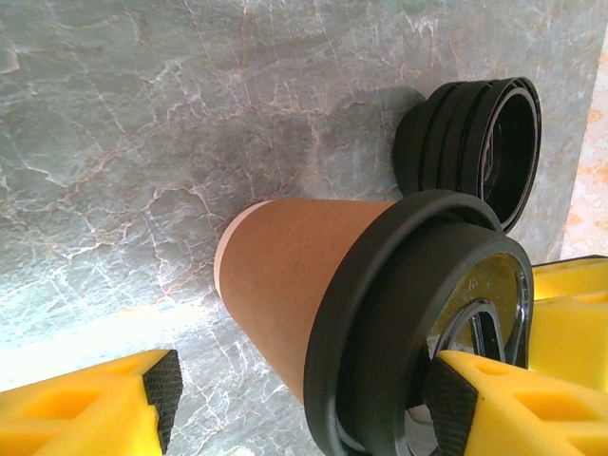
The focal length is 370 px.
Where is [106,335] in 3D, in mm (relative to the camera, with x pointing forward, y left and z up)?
(144, 75, -42)

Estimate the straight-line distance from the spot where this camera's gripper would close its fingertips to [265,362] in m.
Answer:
0.11

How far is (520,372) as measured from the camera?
3.00 inches

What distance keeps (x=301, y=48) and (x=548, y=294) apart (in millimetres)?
156

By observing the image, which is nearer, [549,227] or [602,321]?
[602,321]

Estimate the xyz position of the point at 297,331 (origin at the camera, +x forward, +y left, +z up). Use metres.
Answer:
(0.105, 0.000, -0.029)

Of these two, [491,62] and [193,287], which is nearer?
[193,287]

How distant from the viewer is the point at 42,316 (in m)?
0.13

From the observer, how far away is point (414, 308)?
88 millimetres

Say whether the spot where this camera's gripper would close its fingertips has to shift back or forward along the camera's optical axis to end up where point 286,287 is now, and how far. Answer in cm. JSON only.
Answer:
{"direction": "forward", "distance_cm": 2.1}

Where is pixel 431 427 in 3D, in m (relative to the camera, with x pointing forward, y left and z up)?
(0.099, -0.036, -0.053)

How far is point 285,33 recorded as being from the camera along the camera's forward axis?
0.547 ft

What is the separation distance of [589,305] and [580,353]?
0.62 inches

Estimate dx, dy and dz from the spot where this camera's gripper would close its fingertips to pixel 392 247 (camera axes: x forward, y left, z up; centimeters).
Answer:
(0.1, -2.2, 3.0)

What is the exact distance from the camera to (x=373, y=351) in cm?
8.9

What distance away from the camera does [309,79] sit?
180mm

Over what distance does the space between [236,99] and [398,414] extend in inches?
5.18

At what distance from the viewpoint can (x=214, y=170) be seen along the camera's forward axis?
159 millimetres

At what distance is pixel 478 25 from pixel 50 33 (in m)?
0.26

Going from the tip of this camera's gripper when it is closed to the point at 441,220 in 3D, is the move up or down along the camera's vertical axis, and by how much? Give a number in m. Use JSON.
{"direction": "up", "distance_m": 0.037}

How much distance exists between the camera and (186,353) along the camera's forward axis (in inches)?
6.62

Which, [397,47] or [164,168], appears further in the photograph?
[397,47]

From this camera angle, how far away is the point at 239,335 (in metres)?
0.18

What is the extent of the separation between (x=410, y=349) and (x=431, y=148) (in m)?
0.14

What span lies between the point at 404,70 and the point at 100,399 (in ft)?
0.73

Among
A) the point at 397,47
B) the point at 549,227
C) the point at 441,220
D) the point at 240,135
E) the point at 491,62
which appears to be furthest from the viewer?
the point at 549,227

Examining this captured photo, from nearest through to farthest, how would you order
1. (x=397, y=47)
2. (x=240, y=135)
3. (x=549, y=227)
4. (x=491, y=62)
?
(x=240, y=135), (x=397, y=47), (x=491, y=62), (x=549, y=227)
